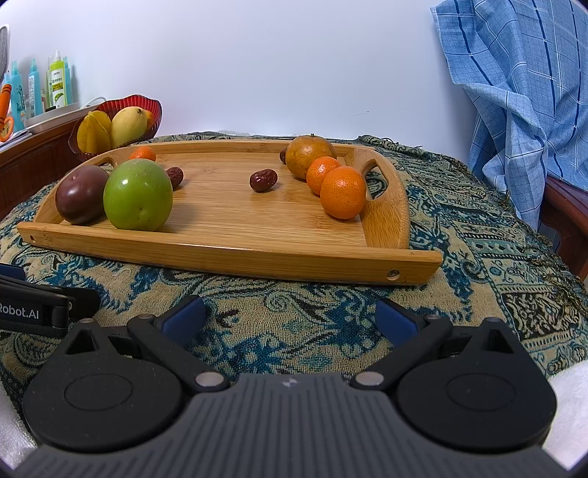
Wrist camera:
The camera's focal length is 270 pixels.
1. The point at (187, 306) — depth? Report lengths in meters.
about 0.110 m
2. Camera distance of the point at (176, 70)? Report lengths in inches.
about 23.0 in
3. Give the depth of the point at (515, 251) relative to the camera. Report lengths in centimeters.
about 21.3 cm
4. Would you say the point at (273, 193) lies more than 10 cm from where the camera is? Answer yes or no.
yes
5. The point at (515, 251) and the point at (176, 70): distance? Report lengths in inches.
about 31.2 in
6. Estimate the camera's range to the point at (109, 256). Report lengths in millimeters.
about 180 mm
